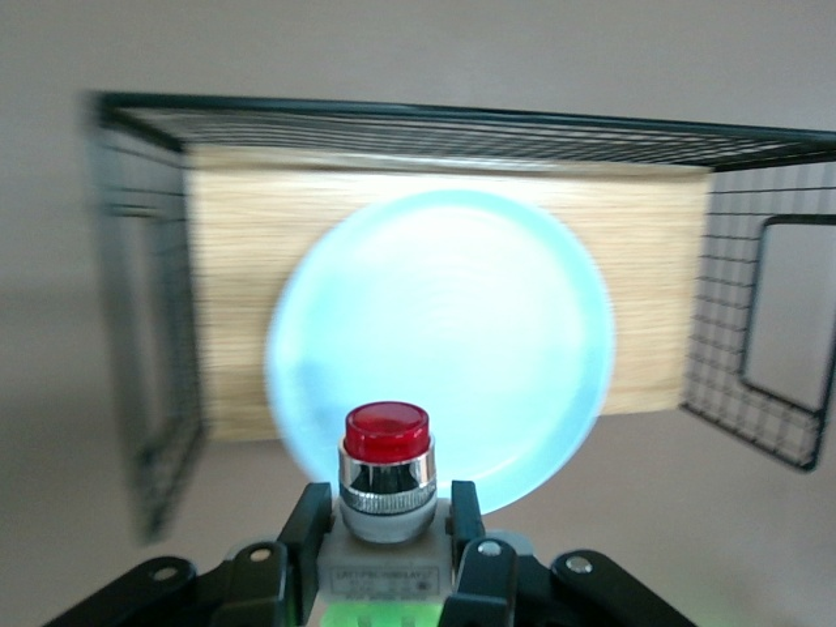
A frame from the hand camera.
Would carrying the plate located at <457, 303> to the red cap located at <387, 431> move it farther from the camera or closer to the camera? Return JSON. Answer: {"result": "closer"}
Fingers open to 2 in. Is the red cap located at <387, 431> too wide for them? Return JSON. Answer: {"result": false}
Toward the plate located at <457, 303>, does the red cap located at <387, 431> need to move up or down in the image? Return JSON. Answer: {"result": "up"}
